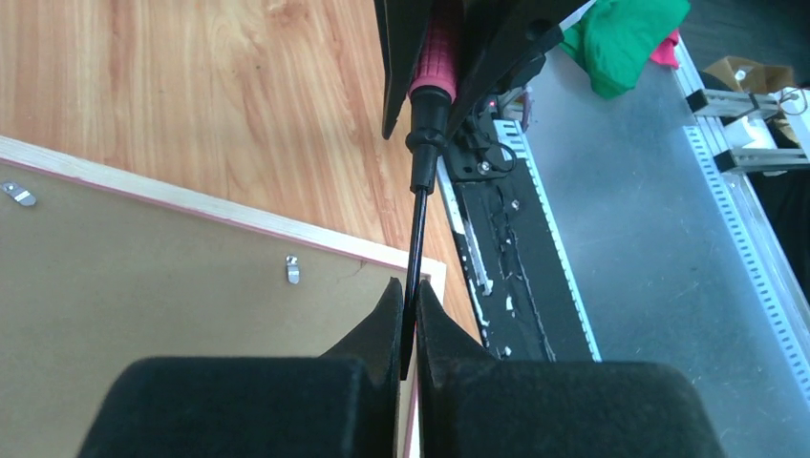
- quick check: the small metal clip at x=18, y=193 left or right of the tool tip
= left
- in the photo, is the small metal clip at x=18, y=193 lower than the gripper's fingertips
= no
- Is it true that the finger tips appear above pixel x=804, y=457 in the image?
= yes
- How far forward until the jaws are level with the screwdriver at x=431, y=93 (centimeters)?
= 5.8
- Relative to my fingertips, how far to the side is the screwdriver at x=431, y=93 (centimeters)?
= right by 0.7
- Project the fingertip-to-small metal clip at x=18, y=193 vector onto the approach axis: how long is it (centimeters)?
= 9.4
